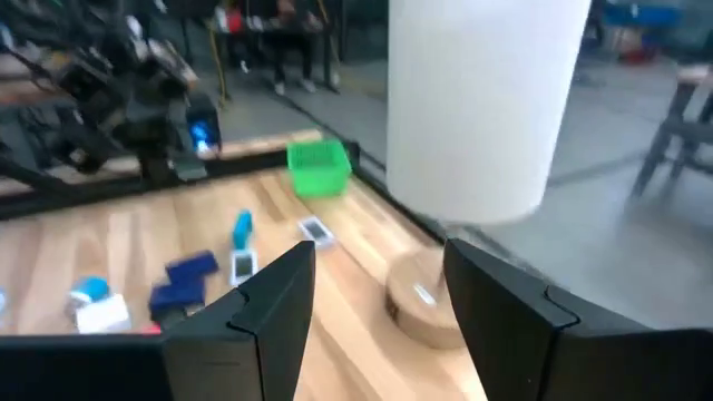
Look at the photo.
1. From the camera's point of view, which is nearer: pixel (684, 277) or pixel (655, 209)?
Pixel (684, 277)
2. Estimate the distance from the camera to pixel (275, 25). Use meters.
Around 3.80 m
3. Next, the distance between pixel (655, 209) and pixel (132, 328). Use meters.
Around 2.97 m
